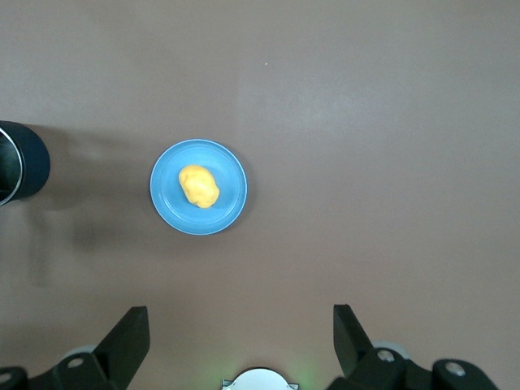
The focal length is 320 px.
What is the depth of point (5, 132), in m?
0.552
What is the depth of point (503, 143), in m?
0.653
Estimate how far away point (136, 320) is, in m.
0.136
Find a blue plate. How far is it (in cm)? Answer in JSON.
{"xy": [187, 217], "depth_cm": 66.6}
